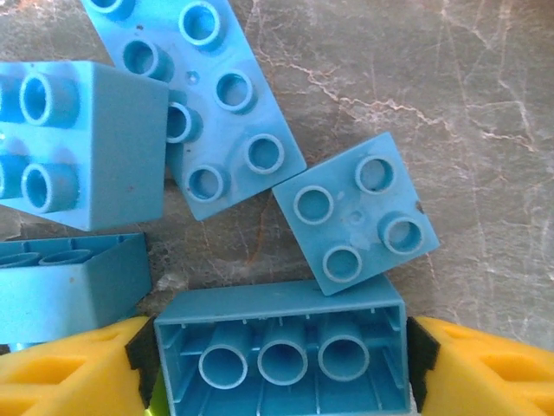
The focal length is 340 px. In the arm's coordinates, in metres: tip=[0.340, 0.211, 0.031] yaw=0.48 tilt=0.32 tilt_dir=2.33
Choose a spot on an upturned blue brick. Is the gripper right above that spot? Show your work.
Upturned blue brick: pixel (281, 342)
Spot straight below the gripper: (281, 332)
Gap right in the image ≈ 0.000 m
Gap up in the image ≈ 0.001 m
Image right, in the arm's axes = (cos(yaw), sin(yaw)) = (cos(0.48), sin(0.48)) = (0.887, 0.462)
Image up, in the arm's axes = (-sin(yaw), cos(yaw)) = (-0.462, 0.887)
Move = gap right * image right + gap up * image up = 0.000 * (0.887, 0.462) + 0.001 * (-0.462, 0.887) = (0.000, 0.001) m
Target = tip + move = (0.340, 0.211) + (0.000, 0.001) = (0.340, 0.212) m
Length of the move = sqrt(0.000^2 + 0.001^2) = 0.001 m
Lined up (within 0.02 m)? 0.001 < 0.02, so yes
